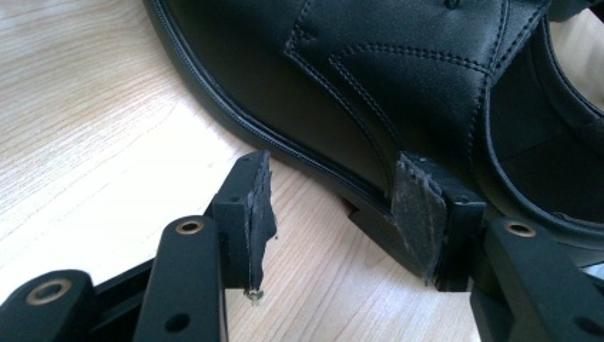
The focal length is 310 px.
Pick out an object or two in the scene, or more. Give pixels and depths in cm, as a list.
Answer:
- shoe [399, 86]: 10.7 cm

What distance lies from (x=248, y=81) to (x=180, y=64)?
0.141 feet

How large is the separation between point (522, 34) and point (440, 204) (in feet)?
0.225

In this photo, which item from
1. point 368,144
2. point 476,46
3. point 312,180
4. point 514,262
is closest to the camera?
point 514,262

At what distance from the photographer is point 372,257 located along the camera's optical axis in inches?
6.59

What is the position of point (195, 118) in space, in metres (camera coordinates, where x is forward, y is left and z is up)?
(0.159, 0.055, 0.027)

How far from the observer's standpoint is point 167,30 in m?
0.153

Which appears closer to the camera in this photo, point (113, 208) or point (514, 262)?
point (514, 262)

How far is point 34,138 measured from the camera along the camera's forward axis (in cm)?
13.0

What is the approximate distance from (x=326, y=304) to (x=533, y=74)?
14.4cm

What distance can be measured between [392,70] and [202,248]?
0.277 feet

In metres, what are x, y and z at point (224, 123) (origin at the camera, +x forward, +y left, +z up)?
(0.159, 0.040, 0.025)

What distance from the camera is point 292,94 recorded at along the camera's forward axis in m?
0.132

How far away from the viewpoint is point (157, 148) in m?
0.147

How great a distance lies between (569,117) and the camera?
0.141 meters

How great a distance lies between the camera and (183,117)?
0.156 meters

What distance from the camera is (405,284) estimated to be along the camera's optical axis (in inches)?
6.66

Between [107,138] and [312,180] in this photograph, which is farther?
[312,180]
